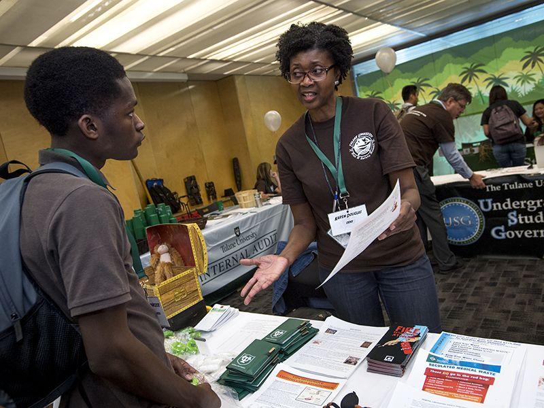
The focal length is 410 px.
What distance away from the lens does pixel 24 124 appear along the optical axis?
206 inches

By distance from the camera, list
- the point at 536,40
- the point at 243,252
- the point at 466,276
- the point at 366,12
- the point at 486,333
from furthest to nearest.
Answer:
the point at 536,40 → the point at 366,12 → the point at 243,252 → the point at 466,276 → the point at 486,333

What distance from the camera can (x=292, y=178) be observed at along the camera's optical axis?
1.65 m

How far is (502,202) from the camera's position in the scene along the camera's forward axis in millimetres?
3746

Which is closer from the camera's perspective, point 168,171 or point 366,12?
point 366,12

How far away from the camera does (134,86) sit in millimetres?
6664

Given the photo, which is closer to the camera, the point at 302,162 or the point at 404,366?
the point at 404,366

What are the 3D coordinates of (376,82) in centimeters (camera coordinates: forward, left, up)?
(876, -225, 262)

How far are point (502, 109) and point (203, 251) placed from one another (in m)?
4.93

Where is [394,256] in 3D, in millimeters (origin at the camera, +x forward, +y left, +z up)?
(1498, -453, -194)

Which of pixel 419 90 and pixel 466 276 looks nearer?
pixel 466 276

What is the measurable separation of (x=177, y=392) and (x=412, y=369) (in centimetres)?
66

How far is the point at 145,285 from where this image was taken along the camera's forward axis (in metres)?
2.01

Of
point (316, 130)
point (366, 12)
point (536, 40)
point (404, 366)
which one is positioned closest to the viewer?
point (404, 366)

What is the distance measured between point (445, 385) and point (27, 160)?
5.63 meters

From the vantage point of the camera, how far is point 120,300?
0.74m

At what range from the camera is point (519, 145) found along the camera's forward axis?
17.6ft

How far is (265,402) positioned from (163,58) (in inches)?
219

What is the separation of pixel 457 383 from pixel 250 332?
0.85m

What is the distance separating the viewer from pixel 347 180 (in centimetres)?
149

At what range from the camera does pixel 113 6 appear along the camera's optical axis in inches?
147

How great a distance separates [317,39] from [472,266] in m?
3.17

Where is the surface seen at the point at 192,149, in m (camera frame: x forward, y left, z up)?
(7.88, 1.54, 1.06)
